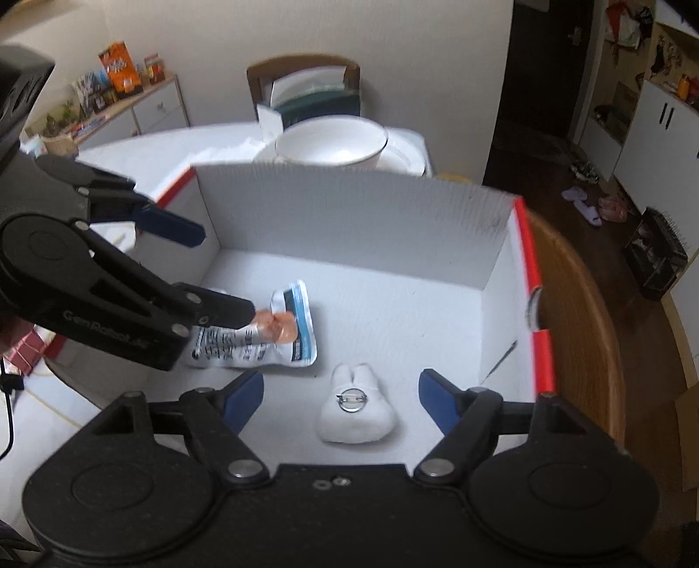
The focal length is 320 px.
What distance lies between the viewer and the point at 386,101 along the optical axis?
3.446ft

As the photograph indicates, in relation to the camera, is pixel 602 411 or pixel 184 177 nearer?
pixel 602 411

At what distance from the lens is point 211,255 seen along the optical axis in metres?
0.321

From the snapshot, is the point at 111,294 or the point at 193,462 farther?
the point at 111,294

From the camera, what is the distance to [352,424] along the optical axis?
199 mm

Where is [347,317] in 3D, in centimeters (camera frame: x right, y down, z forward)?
(0.5, 1.6, 28.1)

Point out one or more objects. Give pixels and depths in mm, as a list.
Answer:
- box [349,218]: 269 mm
- soft cloth plush [356,410]: 201 mm

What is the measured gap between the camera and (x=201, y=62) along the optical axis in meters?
0.979

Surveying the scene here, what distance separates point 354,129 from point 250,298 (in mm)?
216

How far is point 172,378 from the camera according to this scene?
0.248 m

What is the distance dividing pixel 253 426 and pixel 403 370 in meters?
0.123

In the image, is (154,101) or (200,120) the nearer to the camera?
(154,101)

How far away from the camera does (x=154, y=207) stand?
0.577 ft

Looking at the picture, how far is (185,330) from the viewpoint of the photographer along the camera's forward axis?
0.114 meters

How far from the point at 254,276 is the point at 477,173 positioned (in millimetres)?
1218

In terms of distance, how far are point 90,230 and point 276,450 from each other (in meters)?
0.184

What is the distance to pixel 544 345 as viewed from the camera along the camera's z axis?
136mm

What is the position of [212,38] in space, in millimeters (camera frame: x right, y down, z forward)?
(-503, -1015, 890)
